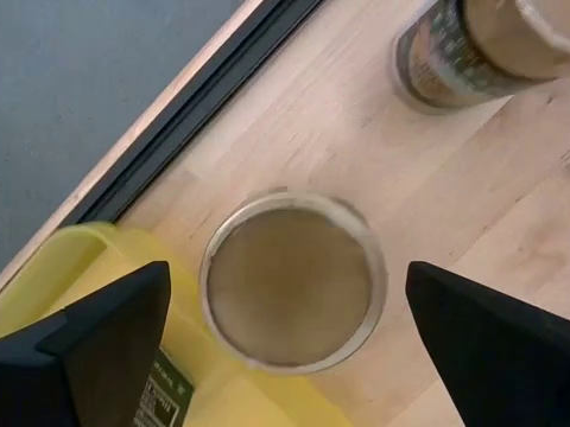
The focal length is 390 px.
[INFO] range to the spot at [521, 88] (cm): 16
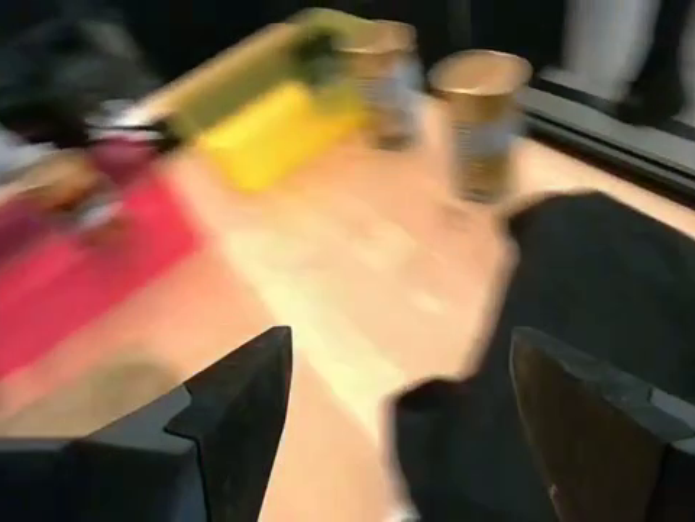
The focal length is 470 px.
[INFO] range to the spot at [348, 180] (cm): 49
